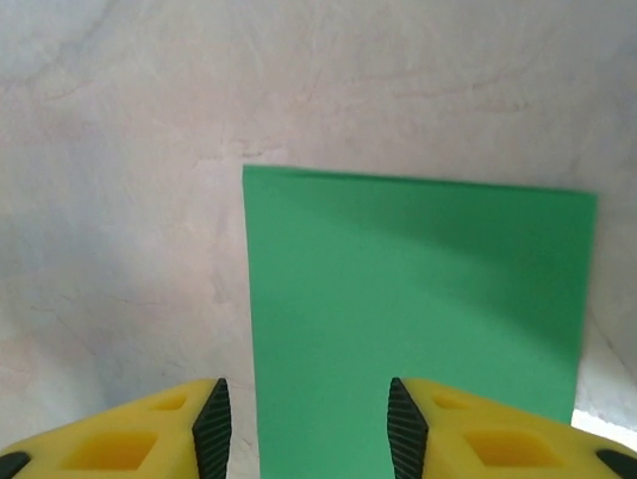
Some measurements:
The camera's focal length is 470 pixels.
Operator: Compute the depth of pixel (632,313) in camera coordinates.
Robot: 0.095 m
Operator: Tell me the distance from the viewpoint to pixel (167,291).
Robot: 0.182 m
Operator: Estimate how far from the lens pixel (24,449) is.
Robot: 0.064 m
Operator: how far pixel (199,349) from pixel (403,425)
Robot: 0.113 m
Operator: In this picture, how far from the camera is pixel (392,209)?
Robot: 0.118 m
